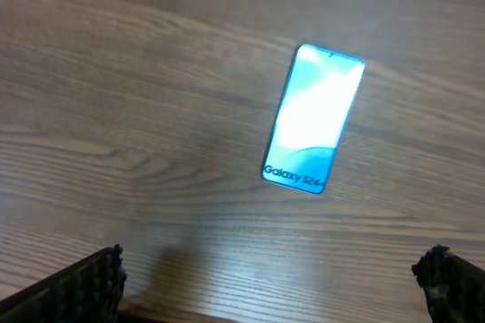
Length of the phone (longest side) (m)? 0.158
How wide is the phone, for grasping purposes (m)? 0.075
